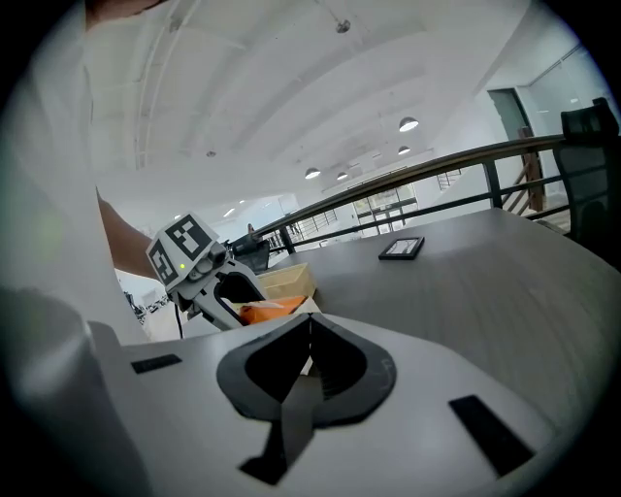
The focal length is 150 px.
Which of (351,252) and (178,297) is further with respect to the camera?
(351,252)

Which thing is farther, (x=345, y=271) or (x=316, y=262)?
(x=316, y=262)

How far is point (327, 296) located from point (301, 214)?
0.733 meters

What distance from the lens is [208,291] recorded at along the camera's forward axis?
17.2 centimetres

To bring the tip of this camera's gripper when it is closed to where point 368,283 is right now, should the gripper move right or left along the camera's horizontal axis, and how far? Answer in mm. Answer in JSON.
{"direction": "right", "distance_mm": 150}

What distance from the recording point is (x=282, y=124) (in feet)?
10.263

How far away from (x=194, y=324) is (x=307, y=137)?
499.9 cm

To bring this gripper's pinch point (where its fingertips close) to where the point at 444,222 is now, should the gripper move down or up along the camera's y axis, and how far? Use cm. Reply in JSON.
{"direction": "up", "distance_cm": 14.7}

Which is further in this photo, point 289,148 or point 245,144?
point 289,148

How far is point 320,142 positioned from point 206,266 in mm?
5297

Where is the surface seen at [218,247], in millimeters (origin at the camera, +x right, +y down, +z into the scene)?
(-136, 2, 196)

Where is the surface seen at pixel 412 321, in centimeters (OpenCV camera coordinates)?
(16.2, 12.1, 19.0)

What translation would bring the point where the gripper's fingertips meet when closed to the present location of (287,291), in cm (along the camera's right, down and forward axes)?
(-4.6, 5.3, 21.9)

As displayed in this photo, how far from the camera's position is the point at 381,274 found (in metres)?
0.360

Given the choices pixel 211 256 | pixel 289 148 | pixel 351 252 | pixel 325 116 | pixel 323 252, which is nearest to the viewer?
pixel 211 256

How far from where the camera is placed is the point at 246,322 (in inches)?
7.29

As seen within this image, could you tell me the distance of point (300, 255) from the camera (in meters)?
0.876

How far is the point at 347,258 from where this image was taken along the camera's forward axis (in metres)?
0.556

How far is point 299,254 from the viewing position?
91.7 centimetres

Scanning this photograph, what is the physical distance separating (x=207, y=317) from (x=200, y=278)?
0.184 feet

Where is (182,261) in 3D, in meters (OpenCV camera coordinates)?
(-0.153, 0.019, 0.142)

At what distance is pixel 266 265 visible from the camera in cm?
113.6

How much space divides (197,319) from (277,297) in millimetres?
436

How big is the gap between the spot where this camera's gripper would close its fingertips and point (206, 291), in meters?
0.150

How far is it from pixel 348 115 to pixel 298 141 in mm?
1666

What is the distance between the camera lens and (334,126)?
11.845ft

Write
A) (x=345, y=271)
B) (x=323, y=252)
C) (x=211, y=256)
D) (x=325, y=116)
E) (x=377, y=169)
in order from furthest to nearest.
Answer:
(x=377, y=169) > (x=325, y=116) > (x=323, y=252) > (x=345, y=271) > (x=211, y=256)
